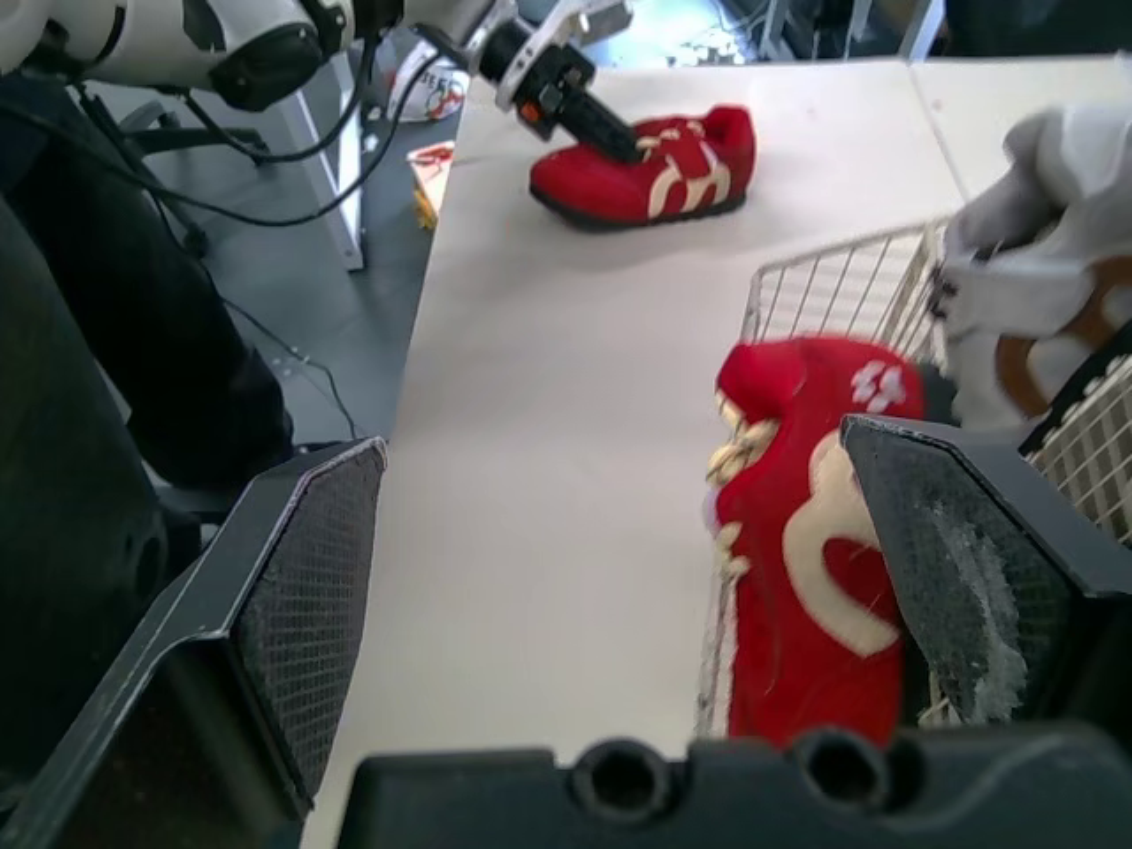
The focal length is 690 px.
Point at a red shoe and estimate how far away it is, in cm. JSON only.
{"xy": [694, 175], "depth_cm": 46.8}
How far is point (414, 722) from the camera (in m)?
0.32
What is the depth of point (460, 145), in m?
0.57
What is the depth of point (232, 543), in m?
0.07
